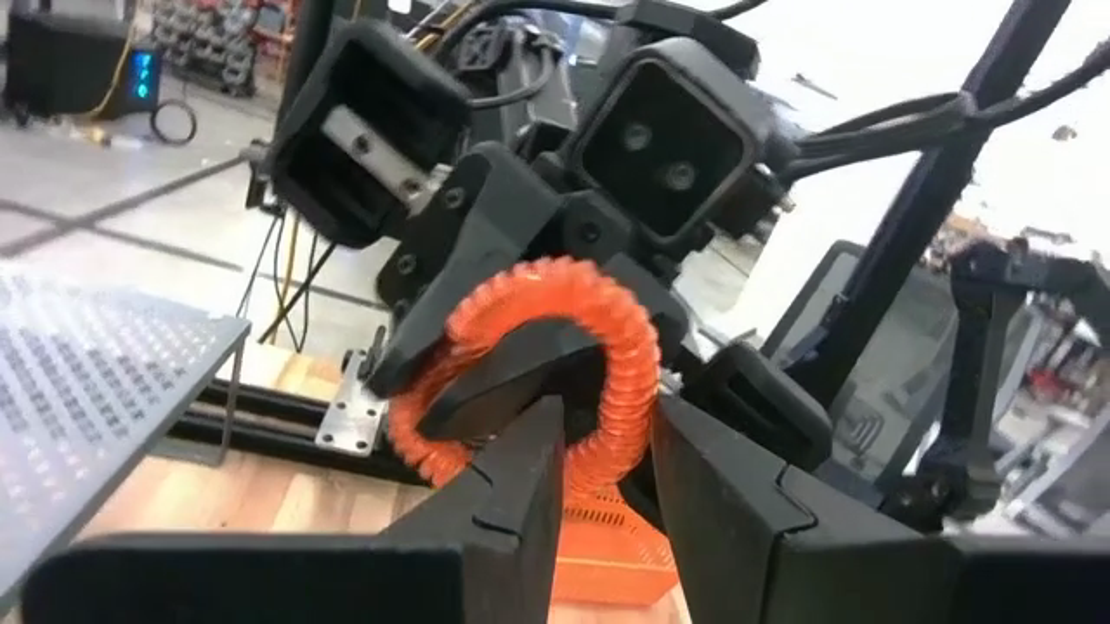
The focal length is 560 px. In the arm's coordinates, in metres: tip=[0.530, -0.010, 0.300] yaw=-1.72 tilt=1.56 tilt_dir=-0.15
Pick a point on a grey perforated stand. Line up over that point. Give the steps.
Grey perforated stand: pixel (113, 356)
Where the gripper would land: (612, 415)
Offset right in the image ≈ -0.241 m
Offset up in the image ≈ 0.213 m
Image right, in the arm's axes = (cos(yaw), sin(yaw)) = (cos(-1.72), sin(-1.72)) = (-0.149, -0.989)
Image up, in the arm's axes = (-sin(yaw), cos(yaw)) = (0.989, -0.149)
Move = offset right * image right + offset up * image up = -0.241 * (-0.149, -0.989) + 0.213 * (0.989, -0.149) = (0.247, 0.207) m
New position = tip + move = (0.530, -0.010) + (0.247, 0.207) = (0.777, 0.197) m
Length of the move = sqrt(0.247^2 + 0.207^2) = 0.322 m
Lined up before moving (within 0.02 m)? 0.322 >= 0.02, so no
